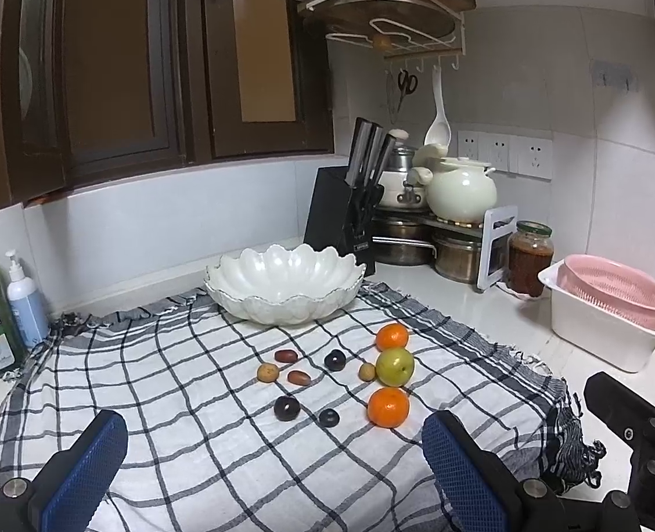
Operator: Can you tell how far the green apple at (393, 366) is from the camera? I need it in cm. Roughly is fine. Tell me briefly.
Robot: The distance from the camera to the green apple at (393, 366) is 40 cm.
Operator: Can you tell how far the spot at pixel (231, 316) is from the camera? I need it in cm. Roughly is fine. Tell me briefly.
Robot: The distance from the camera to the spot at pixel (231, 316) is 60 cm.
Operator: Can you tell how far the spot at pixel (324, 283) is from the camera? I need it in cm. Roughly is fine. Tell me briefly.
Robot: The distance from the camera to the spot at pixel (324, 283) is 70 cm.
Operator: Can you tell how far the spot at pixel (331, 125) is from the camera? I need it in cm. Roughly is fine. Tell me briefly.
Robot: The distance from the camera to the spot at pixel (331, 125) is 94 cm.
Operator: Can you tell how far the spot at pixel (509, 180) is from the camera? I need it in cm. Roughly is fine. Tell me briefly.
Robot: The distance from the camera to the spot at pixel (509, 180) is 76 cm.
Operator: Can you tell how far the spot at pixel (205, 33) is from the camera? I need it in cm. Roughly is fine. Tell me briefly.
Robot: The distance from the camera to the spot at pixel (205, 33) is 65 cm.
